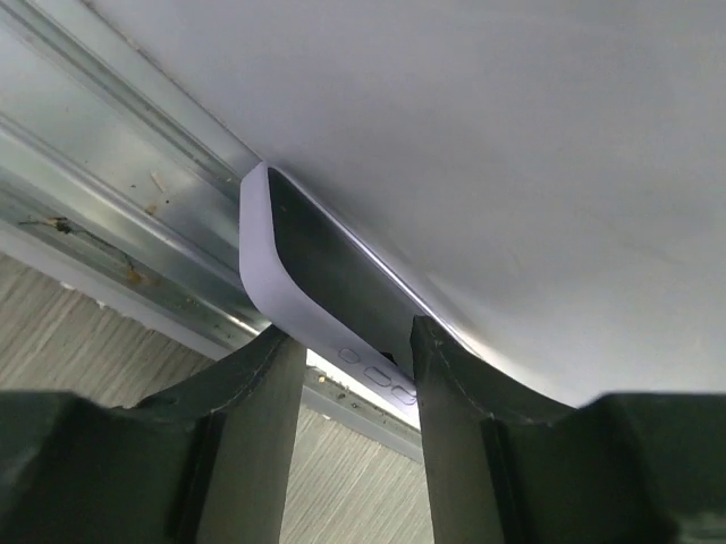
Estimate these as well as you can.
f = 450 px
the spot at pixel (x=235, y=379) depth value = 8.7 cm.
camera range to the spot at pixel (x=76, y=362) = 11.0 cm.
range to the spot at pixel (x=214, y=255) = 16.0 cm.
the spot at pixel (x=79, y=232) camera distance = 11.8 cm.
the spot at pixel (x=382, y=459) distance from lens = 17.6 cm.
